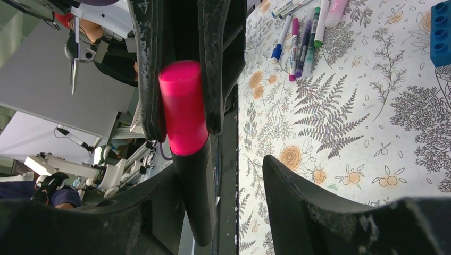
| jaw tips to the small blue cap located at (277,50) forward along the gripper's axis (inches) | 13 |
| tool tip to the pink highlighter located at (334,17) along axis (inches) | 11 |
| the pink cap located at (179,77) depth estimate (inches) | 3 |
